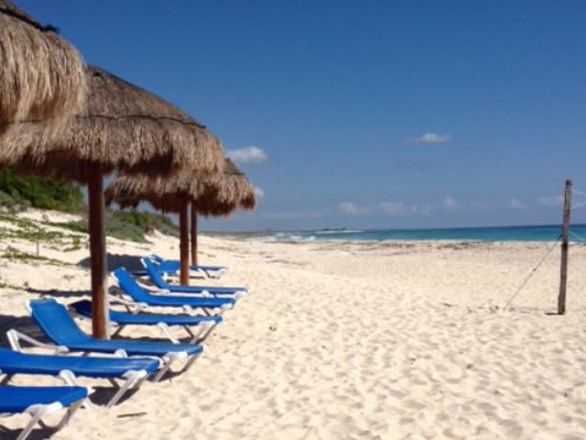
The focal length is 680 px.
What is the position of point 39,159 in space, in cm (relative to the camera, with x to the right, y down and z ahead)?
(-213, -51, 574)

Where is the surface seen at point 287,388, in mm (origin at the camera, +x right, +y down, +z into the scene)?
(-37, 1227, 4973)

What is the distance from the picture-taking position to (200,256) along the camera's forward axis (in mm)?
19315

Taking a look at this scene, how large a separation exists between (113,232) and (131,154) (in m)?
16.6

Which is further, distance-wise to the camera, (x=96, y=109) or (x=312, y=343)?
(x=312, y=343)

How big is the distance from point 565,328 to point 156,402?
4754mm

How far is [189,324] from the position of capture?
6039mm

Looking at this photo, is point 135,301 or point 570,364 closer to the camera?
point 570,364

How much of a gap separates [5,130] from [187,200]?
6.55 metres

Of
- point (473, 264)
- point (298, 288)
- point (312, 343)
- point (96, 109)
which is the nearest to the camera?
point (96, 109)

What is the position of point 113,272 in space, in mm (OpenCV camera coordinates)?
(-1867, 549, 7125)

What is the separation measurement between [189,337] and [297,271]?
6.68 meters

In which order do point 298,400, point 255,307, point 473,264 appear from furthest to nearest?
point 473,264, point 255,307, point 298,400

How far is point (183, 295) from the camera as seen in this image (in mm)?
8063

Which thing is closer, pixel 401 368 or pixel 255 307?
pixel 401 368

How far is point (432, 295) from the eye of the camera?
10.6 metres

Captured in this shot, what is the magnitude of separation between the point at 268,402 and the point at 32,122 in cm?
248

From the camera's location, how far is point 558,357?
19.0 feet

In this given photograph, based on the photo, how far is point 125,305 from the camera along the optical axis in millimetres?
7343

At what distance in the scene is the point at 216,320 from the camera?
6.14 metres

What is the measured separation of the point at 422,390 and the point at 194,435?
1.68m

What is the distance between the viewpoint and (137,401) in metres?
4.71

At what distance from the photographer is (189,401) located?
4.68 metres
